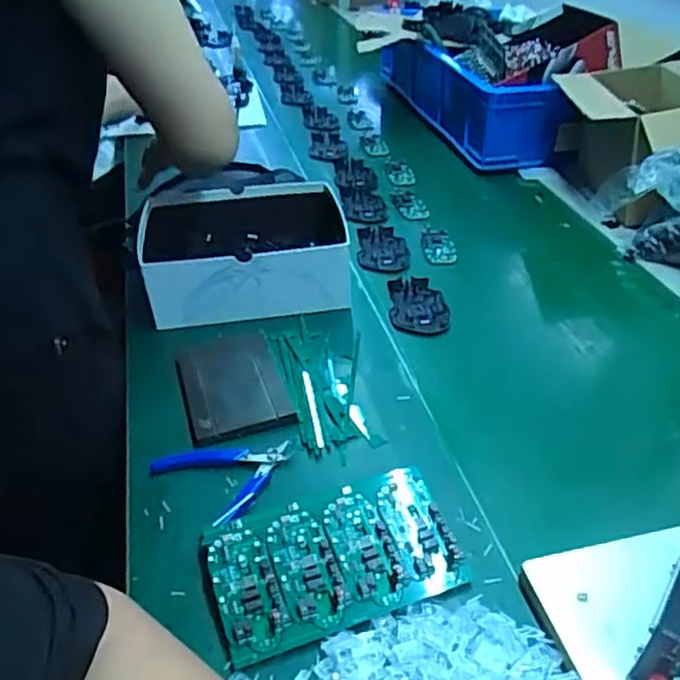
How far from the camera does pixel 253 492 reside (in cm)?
57.4

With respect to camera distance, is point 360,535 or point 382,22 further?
point 382,22

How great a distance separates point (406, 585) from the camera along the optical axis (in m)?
0.486

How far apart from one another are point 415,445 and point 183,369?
24.2 cm

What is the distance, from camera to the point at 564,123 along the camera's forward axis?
3.983 feet

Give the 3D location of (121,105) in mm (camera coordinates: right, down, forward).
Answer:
(-358, -382, 1144)

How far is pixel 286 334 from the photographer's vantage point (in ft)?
2.490

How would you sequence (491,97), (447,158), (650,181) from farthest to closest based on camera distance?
(447,158) → (491,97) → (650,181)

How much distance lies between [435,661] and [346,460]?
0.211 metres

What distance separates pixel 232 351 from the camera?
73.3cm

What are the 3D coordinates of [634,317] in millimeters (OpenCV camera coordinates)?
(424, -31, 943)

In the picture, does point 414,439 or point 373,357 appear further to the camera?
point 373,357

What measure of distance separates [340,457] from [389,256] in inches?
15.07

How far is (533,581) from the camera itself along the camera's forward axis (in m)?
0.493

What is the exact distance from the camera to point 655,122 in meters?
0.969

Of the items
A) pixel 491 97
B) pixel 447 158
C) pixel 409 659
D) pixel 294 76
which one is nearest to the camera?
pixel 409 659

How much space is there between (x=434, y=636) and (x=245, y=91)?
46.06 inches

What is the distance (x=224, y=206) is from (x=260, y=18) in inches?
50.45

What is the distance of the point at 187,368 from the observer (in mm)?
669

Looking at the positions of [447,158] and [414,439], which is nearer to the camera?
[414,439]

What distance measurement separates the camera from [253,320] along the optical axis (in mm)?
783

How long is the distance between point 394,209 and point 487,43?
0.462 meters

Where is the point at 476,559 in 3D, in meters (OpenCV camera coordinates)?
(0.109, 0.176, 0.516)
